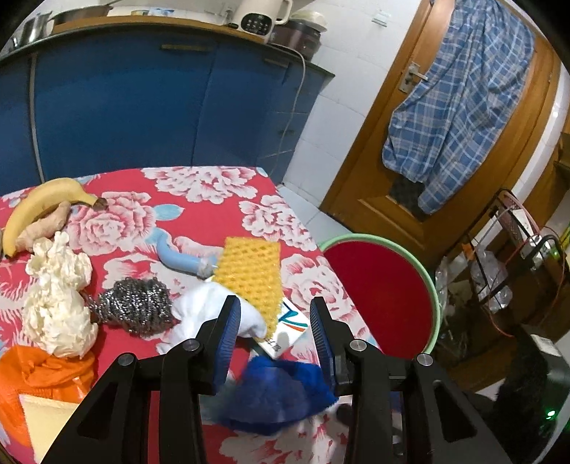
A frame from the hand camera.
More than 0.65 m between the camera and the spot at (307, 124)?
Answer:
yes
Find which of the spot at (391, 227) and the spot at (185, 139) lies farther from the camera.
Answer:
the spot at (391, 227)
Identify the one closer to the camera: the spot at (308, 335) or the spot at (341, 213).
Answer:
the spot at (308, 335)
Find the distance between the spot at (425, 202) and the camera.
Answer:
approximately 0.98 m
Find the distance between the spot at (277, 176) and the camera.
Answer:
approximately 1.34 m
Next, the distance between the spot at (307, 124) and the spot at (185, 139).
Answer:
approximately 0.83 m
